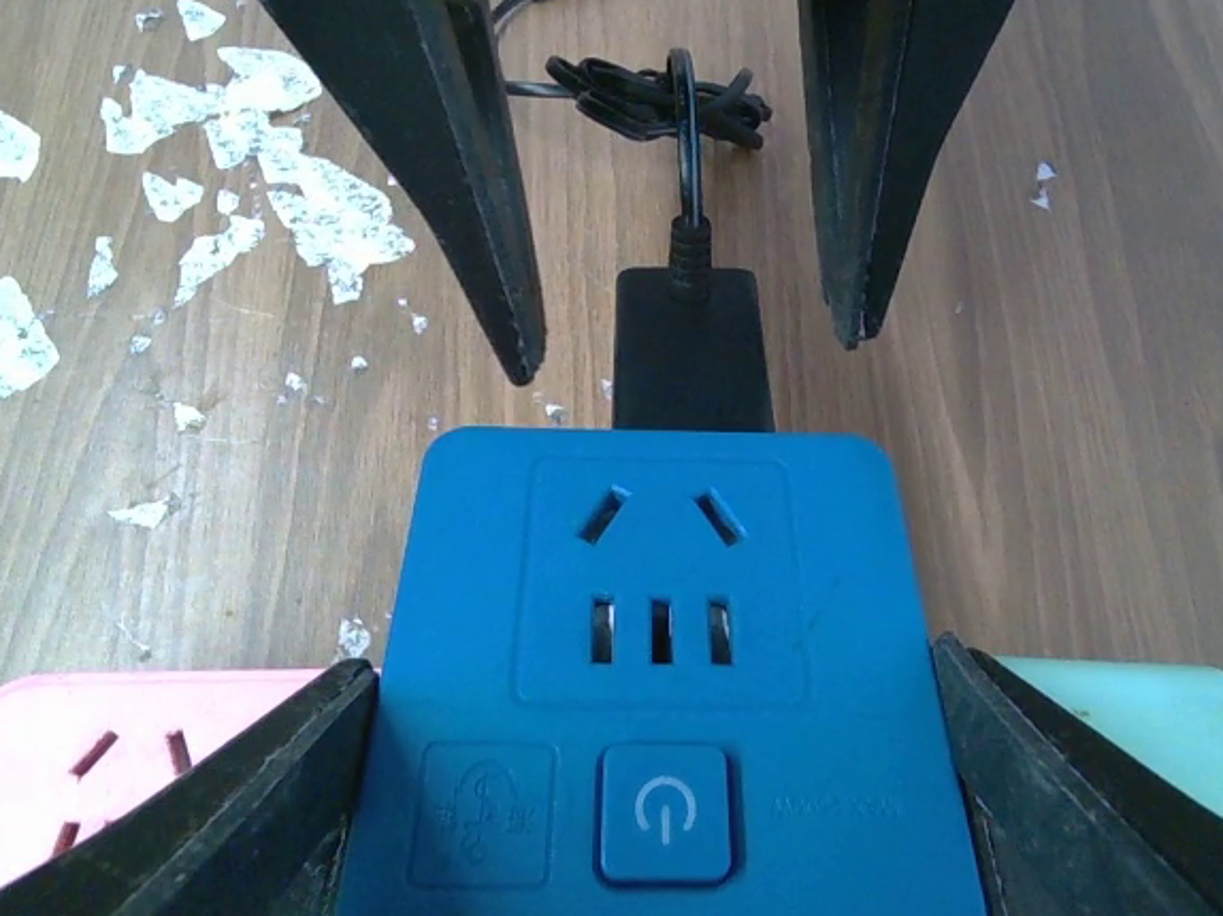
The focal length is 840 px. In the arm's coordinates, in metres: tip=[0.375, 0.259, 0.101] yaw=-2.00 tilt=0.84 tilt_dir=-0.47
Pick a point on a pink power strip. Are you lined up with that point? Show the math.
Pink power strip: pixel (120, 757)
Where the gripper would land if lowered straight down: (659, 705)
Error right in the picture ≈ -0.087 m
Error up in the picture ≈ -0.006 m
Picture right, in the arm's axes = (cos(yaw), sin(yaw)) = (cos(-2.00), sin(-2.00)) = (-0.416, -0.909)
Picture up, in the arm's axes = (-sin(yaw), cos(yaw)) = (0.909, -0.416)
Move = error right × picture right + error up × picture up = -0.087 × (-0.416, -0.909) + (-0.006) × (0.909, -0.416) = (0.031, 0.082) m
Goal = tip + move = (0.375, 0.259) + (0.031, 0.082) = (0.406, 0.341) m
Distance to move = √(0.031² + 0.082²) = 0.088 m
Lined up (within 0.02 m)? 0.088 ≥ 0.02, so no
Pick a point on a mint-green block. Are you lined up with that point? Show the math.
Mint-green block: pixel (1164, 746)
Where the gripper would land if lowered straight down: (659, 705)
Error right in the picture ≈ 0.060 m
Error up in the picture ≈ -0.006 m
Picture right, in the arm's axes = (cos(yaw), sin(yaw)) = (cos(-2.00), sin(-2.00)) = (-0.416, -0.909)
Picture up, in the arm's axes = (-sin(yaw), cos(yaw)) = (0.909, -0.416)
Move = error right × picture right + error up × picture up = 0.060 × (-0.416, -0.909) + (-0.006) × (0.909, -0.416) = (-0.030, -0.052) m
Goal = tip + move = (0.375, 0.259) + (-0.030, -0.052) = (0.345, 0.207) m
Distance to move = √((-0.030)² + (-0.052)²) = 0.060 m
Lined up (within 0.02 m)? 0.060 ≥ 0.02, so no
